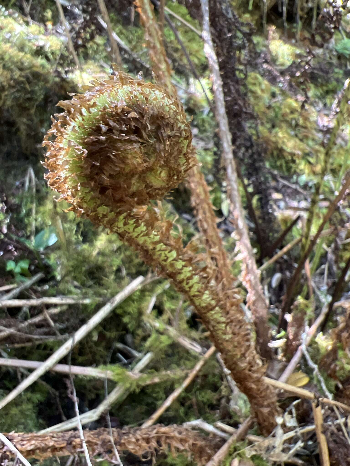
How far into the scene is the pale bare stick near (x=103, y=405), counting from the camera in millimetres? roughly 188 millimetres
